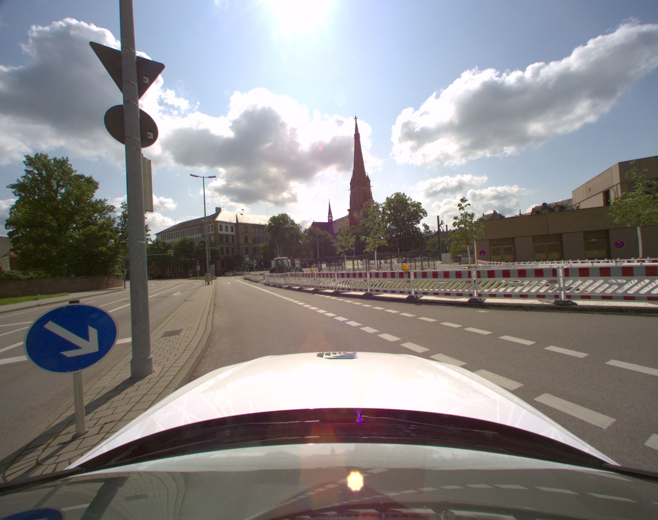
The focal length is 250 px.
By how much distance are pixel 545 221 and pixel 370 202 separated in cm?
1457

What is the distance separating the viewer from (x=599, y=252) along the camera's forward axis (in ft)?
60.4

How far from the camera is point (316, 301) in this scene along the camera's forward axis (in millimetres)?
10280

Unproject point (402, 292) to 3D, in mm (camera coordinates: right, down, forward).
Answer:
(2783, 1324, 9864)

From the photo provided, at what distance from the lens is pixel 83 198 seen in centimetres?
4173

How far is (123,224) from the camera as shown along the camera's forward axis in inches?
1805

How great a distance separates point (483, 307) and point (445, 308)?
1188mm

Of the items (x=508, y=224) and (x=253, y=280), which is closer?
(x=508, y=224)

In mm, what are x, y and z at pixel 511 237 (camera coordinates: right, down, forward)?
(15149, -1808, 21016)

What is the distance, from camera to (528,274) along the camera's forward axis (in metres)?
7.43

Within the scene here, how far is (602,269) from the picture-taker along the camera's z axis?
6632mm

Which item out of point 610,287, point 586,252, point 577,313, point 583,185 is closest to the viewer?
point 577,313

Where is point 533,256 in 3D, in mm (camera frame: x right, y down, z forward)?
(16259, -193, 20015)

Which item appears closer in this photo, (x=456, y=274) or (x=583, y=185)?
(x=456, y=274)

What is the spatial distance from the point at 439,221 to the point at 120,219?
2150 inches

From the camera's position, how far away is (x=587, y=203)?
2263 centimetres

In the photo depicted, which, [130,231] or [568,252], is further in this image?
[130,231]

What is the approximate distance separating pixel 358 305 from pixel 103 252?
4796 cm

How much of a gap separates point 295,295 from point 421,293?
647 cm

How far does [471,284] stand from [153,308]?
16495 millimetres

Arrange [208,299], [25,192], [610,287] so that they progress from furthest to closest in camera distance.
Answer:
1. [25,192]
2. [208,299]
3. [610,287]

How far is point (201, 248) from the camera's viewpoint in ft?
256

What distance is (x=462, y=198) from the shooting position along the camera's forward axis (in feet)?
53.8
